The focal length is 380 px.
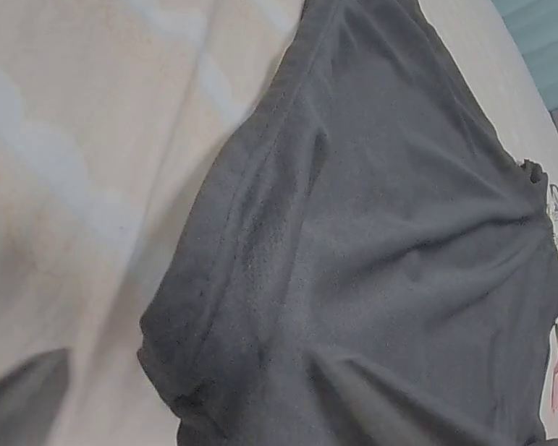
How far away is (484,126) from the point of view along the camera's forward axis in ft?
1.151

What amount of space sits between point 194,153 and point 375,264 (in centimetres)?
11.8

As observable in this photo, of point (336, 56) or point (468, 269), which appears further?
point (468, 269)

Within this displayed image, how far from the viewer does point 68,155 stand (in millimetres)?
102

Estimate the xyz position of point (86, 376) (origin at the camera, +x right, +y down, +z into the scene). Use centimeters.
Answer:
(-5.9, 5.2, 10.7)

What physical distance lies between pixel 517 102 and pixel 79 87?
867mm

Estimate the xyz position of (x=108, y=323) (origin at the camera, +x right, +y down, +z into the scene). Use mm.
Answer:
(-52, 33, 111)

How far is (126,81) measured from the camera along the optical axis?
0.119m

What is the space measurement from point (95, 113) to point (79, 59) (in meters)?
0.021

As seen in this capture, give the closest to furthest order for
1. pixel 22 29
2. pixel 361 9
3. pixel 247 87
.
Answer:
1. pixel 22 29
2. pixel 247 87
3. pixel 361 9

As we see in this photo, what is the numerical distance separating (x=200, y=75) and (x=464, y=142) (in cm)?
26.2

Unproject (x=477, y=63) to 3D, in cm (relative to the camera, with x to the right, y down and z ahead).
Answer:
(31.3, -22.8, 52.8)

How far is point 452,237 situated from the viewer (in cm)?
27.4

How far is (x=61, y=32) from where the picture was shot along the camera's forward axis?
0.334 feet

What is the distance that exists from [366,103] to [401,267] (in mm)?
98

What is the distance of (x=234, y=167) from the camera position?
0.137 meters

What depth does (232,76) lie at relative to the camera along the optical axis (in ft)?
0.517

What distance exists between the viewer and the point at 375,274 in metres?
0.205

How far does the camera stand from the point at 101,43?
0.370 ft

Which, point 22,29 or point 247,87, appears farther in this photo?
point 247,87

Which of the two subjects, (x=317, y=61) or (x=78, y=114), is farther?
(x=317, y=61)

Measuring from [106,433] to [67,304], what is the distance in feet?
0.166

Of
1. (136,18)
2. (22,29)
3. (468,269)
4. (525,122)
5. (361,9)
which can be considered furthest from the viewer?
(525,122)
